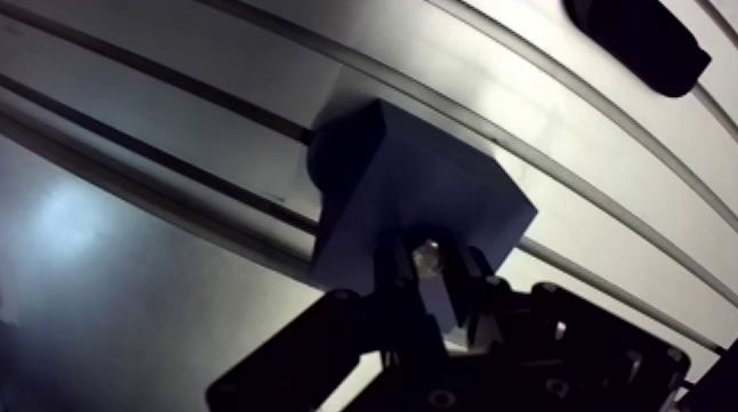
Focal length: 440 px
Seen from the camera, the spot at pixel (295, 153) lies at a depth of 24.1 cm.
The estimated depth of the spot at pixel (205, 69) from the camera is 21.9 cm.
Straight-line distance, the spot at pixel (222, 193) to the spot at pixel (295, 153): 5.3 cm.
